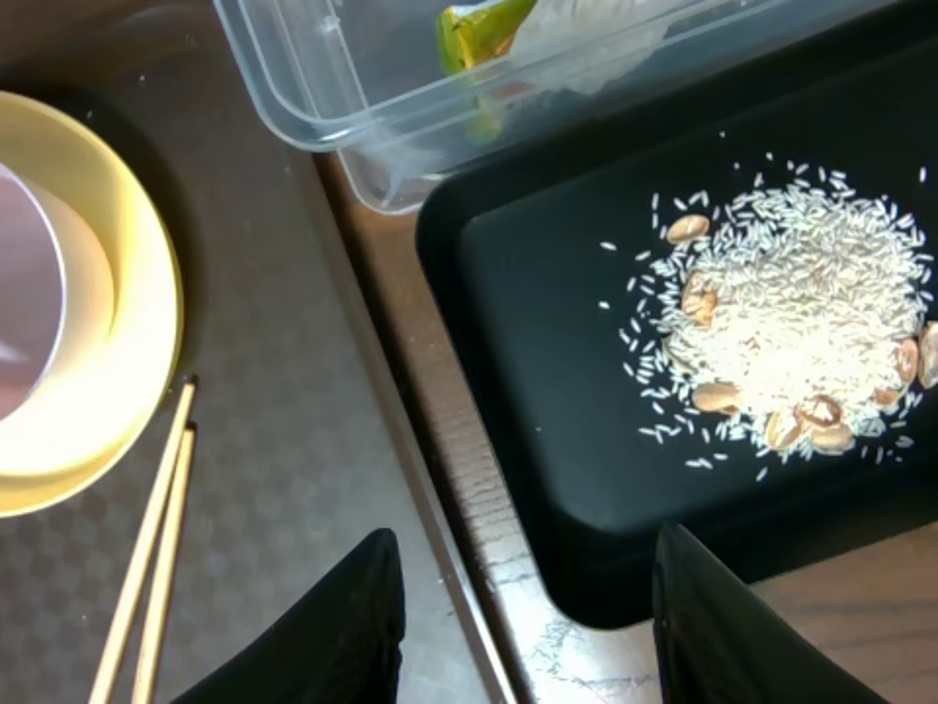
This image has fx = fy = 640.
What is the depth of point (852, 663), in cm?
28.3
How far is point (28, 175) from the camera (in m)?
0.286
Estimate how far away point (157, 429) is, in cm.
29.3
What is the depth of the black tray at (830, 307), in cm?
25.5
